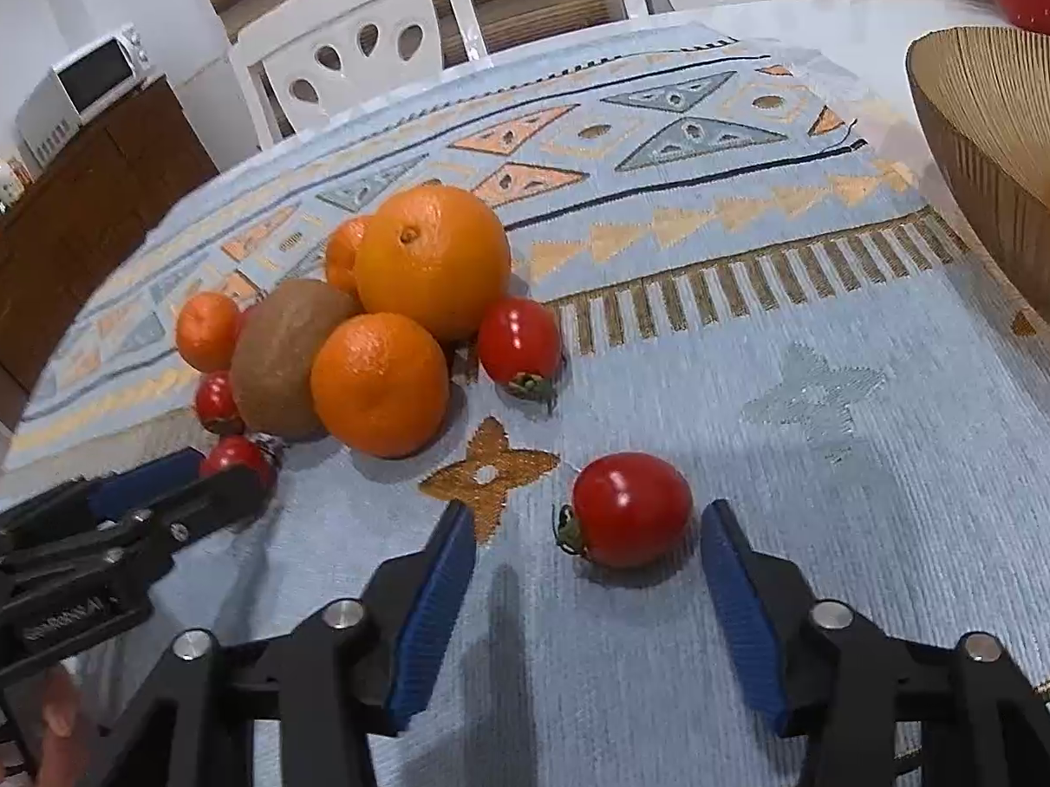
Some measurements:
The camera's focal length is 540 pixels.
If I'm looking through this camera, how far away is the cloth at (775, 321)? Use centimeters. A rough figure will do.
17cm
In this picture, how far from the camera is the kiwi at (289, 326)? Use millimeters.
163mm
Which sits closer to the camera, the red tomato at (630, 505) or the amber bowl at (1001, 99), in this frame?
the red tomato
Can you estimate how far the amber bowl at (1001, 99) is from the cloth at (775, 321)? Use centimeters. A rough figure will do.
20cm
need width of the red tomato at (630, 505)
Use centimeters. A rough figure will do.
3cm
